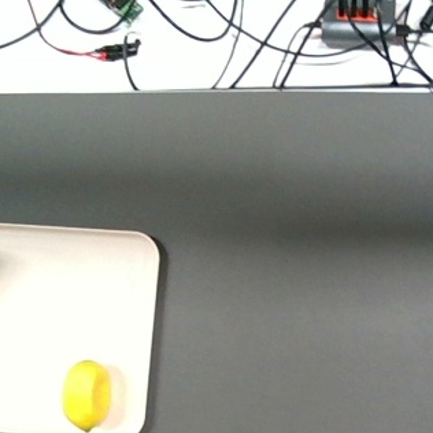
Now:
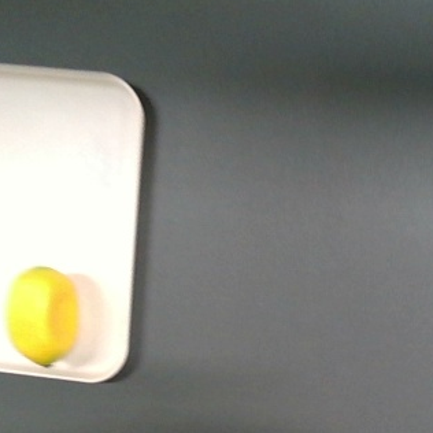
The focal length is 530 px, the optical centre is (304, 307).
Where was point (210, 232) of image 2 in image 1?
[203, 334]
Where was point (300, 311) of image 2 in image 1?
[266, 388]
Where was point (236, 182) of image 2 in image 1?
[221, 301]
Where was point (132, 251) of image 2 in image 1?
[149, 348]
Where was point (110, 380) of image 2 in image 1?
out of view
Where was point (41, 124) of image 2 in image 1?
[90, 263]
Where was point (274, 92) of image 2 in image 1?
[247, 241]
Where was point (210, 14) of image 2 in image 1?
[204, 192]
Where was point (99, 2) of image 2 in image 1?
[132, 186]
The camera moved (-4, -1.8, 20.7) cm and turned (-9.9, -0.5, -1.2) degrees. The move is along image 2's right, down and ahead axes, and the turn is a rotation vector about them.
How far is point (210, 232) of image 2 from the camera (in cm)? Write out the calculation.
Match in image 1: (203, 334)
Lens distortion: small
With the camera's turn undone = (203, 334) rotated by (9.9, 0.5, 1.2) degrees = (208, 240)
Parallax in y = 240 - 232 = 8 px, too small to triangulate
Estimated depth: about 46.1 cm
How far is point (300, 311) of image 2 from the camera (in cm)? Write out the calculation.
Match in image 1: (266, 388)
Lens distortion: small
With the camera's turn undone = (266, 388) rotated by (9.9, 0.5, 1.2) degrees = (270, 295)
Parallax in x = 270 - 300 = -30 px
Pixels from centre = 270 - 304 = -34 px
Depth = (focal length * move right - pixels from centre * move ahead) / parallax = (530 * (-4) - (-34) * 20.7) / (-30) = (-2120 - (-703.8)) / (-30) = -1416.2 / (-30) = 47.2 cm
